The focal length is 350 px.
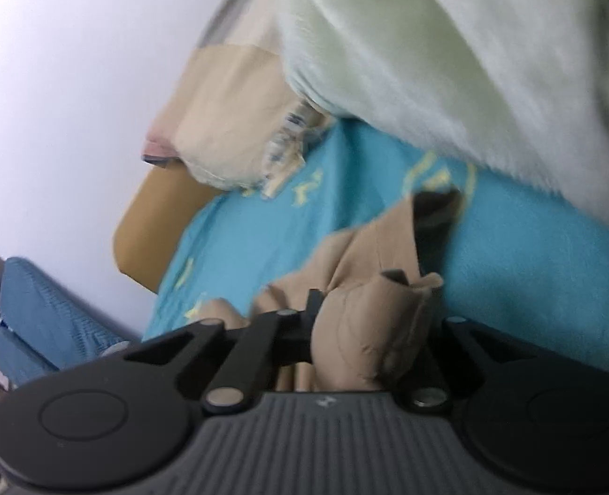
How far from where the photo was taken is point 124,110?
74.4 cm

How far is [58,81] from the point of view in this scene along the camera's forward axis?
2.241 feet

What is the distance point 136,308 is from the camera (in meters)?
1.038

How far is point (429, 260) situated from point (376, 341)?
0.114m

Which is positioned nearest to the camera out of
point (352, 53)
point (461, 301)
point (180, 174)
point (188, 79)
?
point (352, 53)

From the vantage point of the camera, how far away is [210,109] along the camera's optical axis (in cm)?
49.8

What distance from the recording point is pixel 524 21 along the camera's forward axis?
1.32 inches

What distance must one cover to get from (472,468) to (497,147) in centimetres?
8.2

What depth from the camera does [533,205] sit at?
4.81 inches

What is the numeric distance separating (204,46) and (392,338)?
2.191 ft

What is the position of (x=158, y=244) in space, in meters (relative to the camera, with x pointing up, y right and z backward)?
(0.001, -0.340, -0.766)

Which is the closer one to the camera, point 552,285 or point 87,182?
point 552,285

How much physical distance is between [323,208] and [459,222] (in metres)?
0.135

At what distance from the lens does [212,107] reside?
49.6cm

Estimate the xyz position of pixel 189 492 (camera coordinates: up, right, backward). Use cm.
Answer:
(-3.4, -1.6, -3.8)

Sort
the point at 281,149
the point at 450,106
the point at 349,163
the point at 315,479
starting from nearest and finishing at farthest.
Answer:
the point at 315,479, the point at 450,106, the point at 349,163, the point at 281,149

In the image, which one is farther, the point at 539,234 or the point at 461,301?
the point at 461,301

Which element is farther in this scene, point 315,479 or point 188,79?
point 188,79

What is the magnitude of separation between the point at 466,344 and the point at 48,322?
1.343 meters

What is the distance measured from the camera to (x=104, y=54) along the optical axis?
0.670 metres

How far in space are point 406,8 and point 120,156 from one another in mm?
899

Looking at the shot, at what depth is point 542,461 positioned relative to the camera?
36 mm

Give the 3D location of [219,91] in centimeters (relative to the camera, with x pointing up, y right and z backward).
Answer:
(23.9, -13.6, -49.5)
